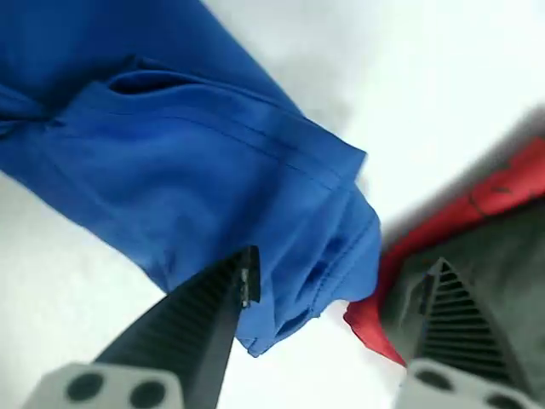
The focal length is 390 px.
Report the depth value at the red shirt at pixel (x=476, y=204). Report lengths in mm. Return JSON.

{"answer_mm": 181}

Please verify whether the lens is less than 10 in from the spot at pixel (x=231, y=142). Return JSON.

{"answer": true}

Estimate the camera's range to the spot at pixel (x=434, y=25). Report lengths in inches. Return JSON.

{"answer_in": 6}

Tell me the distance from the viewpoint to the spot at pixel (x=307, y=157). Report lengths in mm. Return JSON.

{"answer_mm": 155}

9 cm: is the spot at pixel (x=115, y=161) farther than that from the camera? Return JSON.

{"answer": true}

